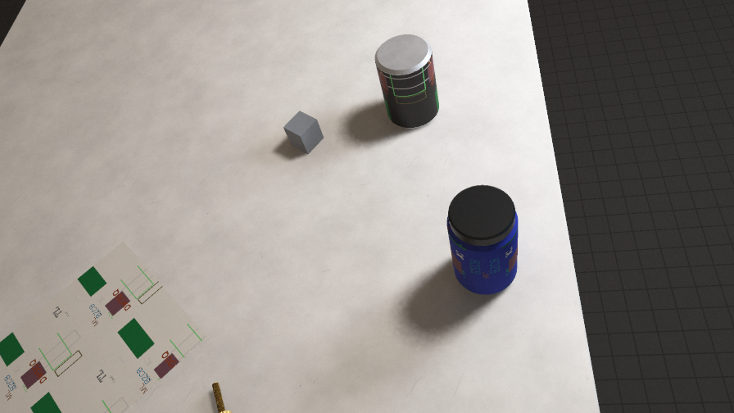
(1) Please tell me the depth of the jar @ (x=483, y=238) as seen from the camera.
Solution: 58.1 cm
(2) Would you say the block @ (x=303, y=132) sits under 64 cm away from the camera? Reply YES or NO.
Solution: NO
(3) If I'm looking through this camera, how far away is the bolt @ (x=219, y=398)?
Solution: 65.9 cm
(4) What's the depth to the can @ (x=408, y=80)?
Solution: 76.1 cm
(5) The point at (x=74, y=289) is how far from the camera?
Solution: 79.6 cm
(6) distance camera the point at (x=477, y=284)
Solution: 65.7 cm
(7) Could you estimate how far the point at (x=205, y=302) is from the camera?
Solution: 74.6 cm
